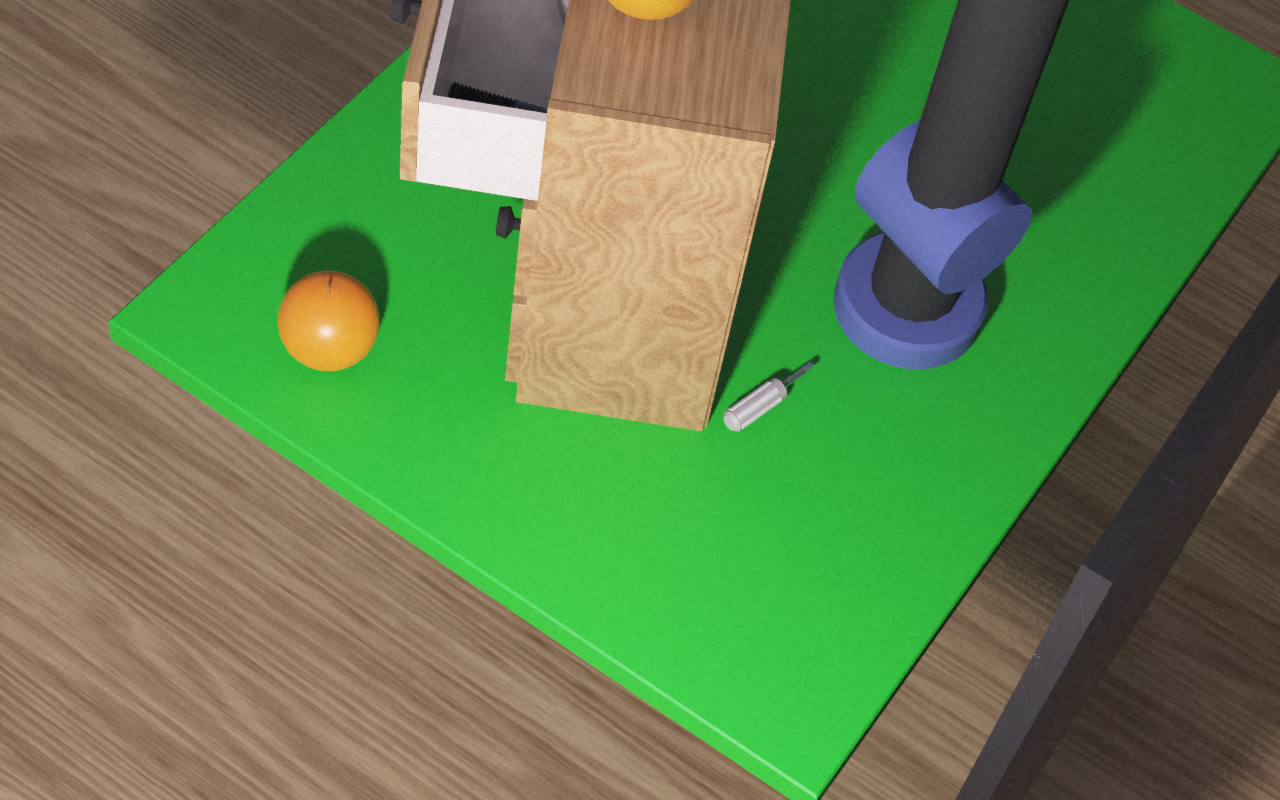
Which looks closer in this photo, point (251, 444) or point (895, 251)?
point (895, 251)

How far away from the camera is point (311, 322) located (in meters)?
1.795

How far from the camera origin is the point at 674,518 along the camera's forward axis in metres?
1.808

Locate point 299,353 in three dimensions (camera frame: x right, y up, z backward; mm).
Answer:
(-275, 38, -1811)

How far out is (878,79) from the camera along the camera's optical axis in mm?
2102

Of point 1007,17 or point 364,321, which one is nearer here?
point 1007,17

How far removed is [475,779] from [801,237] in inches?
37.95

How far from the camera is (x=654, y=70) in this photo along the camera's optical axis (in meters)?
1.585

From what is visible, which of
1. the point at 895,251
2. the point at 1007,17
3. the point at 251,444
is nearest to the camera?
the point at 1007,17

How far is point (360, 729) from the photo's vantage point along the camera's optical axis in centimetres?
268.4

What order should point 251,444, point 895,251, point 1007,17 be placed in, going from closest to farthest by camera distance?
1. point 1007,17
2. point 895,251
3. point 251,444

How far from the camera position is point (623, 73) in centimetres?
158.1

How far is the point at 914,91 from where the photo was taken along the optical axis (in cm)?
209.9

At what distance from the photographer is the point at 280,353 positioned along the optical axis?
1857 mm

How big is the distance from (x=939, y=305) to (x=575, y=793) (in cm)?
100.9

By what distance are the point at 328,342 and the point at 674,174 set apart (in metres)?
0.360

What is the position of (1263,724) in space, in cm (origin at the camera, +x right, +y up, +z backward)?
(78.5, -40.8, -281.9)

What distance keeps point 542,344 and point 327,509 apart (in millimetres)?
1127

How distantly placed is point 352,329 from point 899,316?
1.517 ft

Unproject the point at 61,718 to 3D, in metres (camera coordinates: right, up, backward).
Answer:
(-0.685, -0.377, -2.651)

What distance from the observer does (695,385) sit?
1806 mm

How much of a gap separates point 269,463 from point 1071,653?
1.707 metres
